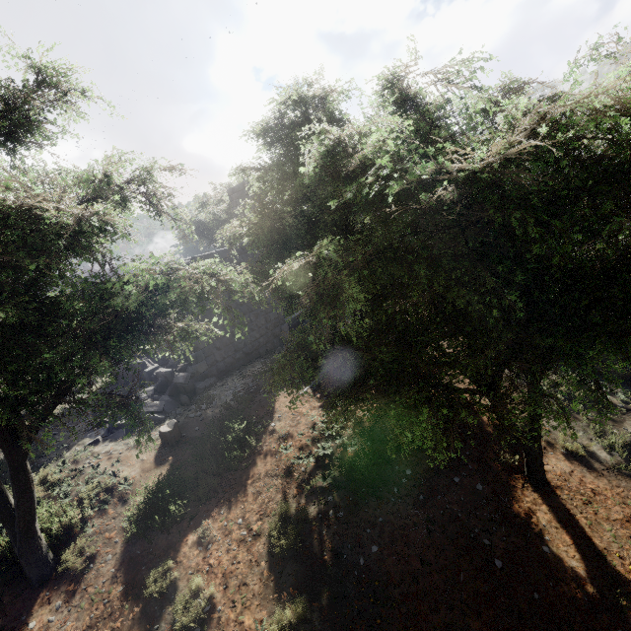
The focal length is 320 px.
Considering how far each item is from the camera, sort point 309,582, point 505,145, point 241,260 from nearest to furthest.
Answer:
point 505,145 < point 309,582 < point 241,260

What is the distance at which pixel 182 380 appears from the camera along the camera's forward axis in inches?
440

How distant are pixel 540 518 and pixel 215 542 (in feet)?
20.7

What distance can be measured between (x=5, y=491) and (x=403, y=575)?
7440mm

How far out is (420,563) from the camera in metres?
5.52

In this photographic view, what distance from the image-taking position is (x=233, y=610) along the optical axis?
17.7 feet

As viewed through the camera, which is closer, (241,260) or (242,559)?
(242,559)

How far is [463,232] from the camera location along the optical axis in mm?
3318

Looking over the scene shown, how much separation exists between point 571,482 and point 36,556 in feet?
34.9

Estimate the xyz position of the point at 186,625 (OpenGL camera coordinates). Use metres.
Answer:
(-2.13, -5.14, -5.23)

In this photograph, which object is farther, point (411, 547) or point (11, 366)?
point (411, 547)

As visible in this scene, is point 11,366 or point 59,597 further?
point 59,597

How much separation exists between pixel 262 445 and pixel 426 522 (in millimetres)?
4320

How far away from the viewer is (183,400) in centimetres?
1081

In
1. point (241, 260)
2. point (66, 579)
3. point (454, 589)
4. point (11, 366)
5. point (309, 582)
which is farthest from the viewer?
point (241, 260)

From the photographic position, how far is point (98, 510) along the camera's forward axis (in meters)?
7.26

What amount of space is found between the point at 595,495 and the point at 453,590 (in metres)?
3.55

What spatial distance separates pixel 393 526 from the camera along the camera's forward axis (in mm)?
6129

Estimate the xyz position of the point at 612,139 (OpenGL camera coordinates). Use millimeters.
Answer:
(2468, 1461, -2619)

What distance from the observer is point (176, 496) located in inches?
291

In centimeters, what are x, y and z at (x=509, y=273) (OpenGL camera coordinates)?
(239, 52, -389)

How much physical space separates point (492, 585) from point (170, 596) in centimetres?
553

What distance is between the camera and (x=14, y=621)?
5586mm
